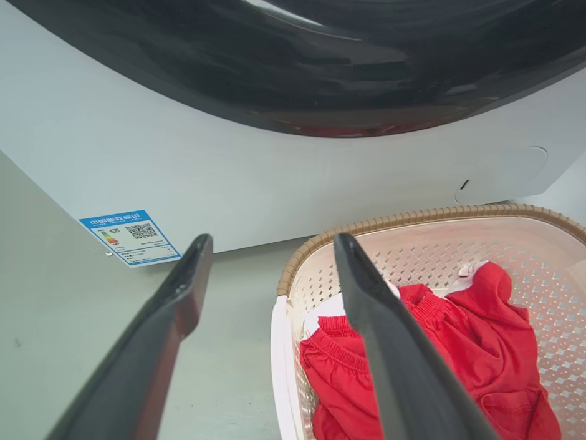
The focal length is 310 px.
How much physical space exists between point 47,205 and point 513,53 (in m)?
0.654

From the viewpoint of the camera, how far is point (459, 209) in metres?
0.281

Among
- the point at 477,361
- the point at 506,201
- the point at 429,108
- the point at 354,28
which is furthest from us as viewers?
the point at 506,201

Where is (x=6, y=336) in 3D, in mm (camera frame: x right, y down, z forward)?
(-393, 160, 370)

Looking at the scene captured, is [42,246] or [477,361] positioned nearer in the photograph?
[477,361]

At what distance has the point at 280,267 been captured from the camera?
42.9 centimetres

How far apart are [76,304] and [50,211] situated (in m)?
0.199

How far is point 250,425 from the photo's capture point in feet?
1.053

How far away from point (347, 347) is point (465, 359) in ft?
0.365

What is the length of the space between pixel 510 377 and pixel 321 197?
0.825 feet

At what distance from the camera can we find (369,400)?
0.281 meters

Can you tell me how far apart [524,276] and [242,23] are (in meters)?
0.357

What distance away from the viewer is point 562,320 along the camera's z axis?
0.301 meters

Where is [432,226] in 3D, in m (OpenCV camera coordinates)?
(0.130, 0.007, 0.290)

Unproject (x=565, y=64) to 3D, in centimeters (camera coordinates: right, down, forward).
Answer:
(19.1, -10.9, 21.7)

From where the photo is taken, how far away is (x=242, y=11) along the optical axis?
6.47 inches

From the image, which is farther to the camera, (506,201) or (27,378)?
(506,201)

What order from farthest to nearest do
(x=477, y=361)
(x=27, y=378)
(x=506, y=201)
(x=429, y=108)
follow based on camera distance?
(x=506, y=201) > (x=27, y=378) > (x=477, y=361) > (x=429, y=108)

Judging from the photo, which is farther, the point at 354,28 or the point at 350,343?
the point at 350,343

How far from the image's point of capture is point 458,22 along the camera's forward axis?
7.66 inches

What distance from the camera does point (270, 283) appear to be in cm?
41.6

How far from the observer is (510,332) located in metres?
0.322

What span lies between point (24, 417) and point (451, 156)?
57.4 cm
